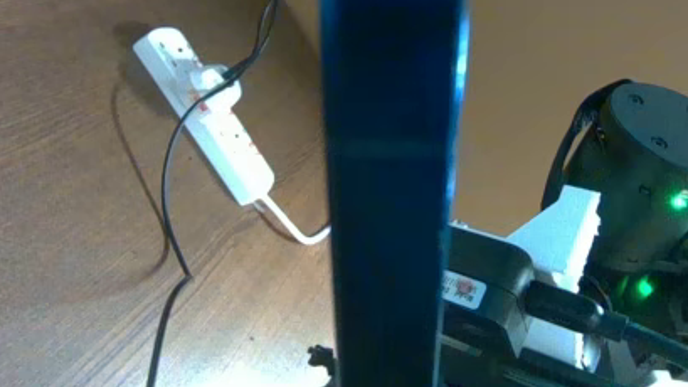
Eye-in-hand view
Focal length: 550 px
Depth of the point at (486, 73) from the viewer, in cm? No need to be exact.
87 cm.
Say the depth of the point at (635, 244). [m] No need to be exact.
0.21 m.
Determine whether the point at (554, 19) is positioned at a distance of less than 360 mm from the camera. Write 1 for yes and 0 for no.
0
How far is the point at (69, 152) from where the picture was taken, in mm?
480 mm.
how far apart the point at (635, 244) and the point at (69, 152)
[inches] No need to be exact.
17 in.
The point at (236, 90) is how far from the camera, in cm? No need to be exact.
61 cm.
